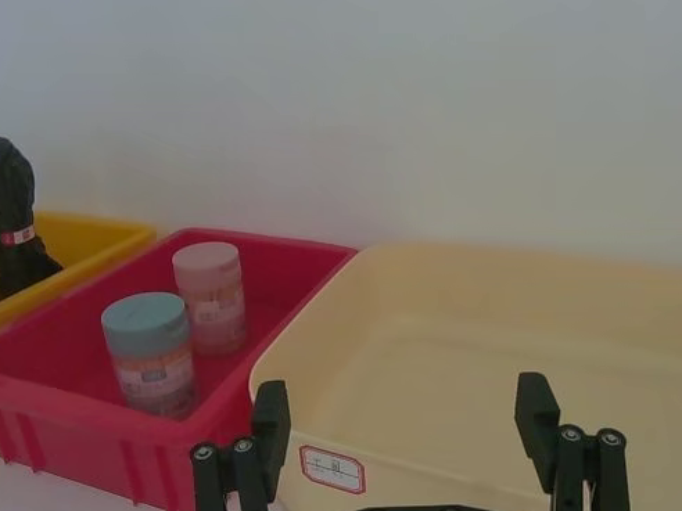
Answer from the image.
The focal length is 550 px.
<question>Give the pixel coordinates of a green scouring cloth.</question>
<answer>I can't tell, because I don't see any green scouring cloth.</answer>
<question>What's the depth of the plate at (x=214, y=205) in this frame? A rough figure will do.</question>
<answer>I can't spot any plate.</answer>
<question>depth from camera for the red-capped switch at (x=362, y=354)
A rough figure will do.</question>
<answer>This image doesn't seem to have a red-capped switch in it.</answer>
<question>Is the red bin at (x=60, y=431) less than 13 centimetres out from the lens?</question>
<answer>nope</answer>
